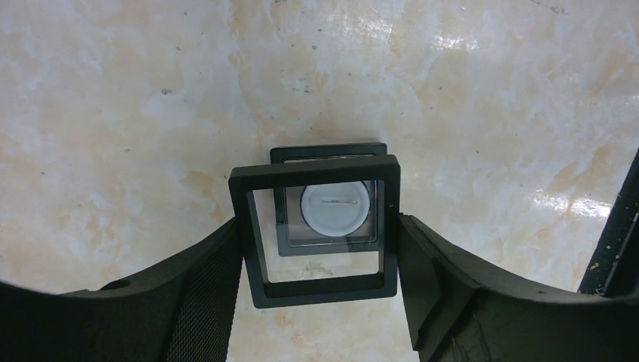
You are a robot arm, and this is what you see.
- the surface at column 606, row 226-the surface at column 270, row 161 closer to camera: The surface at column 270, row 161.
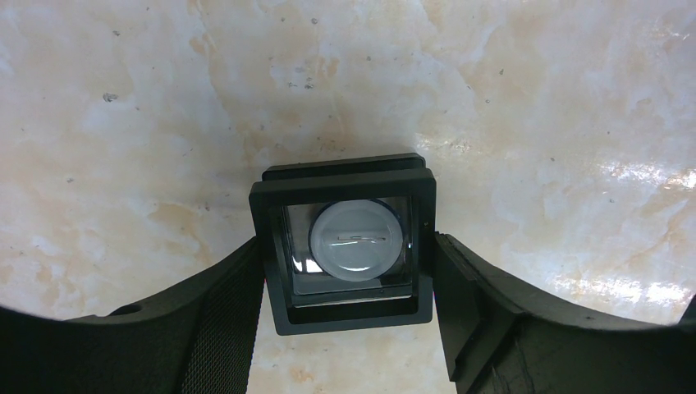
- the surface at column 638, row 234-the surface at column 28, row 127 closer to camera: The surface at column 28, row 127.
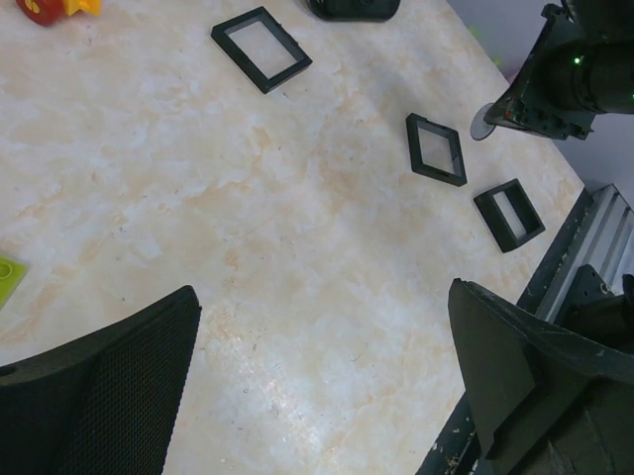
- the surface at column 534, row 221-the surface at column 203, row 26 closer to camera: The surface at column 203, row 26.
